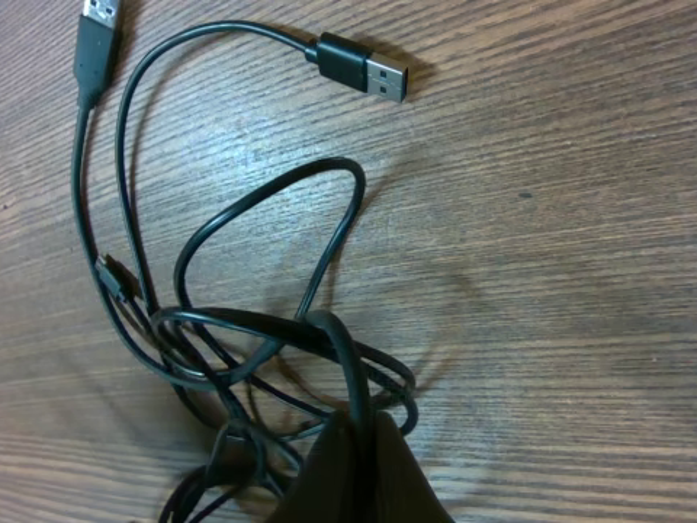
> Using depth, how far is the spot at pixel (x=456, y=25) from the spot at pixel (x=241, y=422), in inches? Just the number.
6.6
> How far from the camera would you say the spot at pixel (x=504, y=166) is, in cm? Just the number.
13.8
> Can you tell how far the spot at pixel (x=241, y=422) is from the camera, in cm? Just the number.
19.8
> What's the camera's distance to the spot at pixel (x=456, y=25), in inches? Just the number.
5.3
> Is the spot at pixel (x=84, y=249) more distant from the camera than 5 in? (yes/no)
Yes.
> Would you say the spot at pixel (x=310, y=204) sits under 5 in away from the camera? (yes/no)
No.
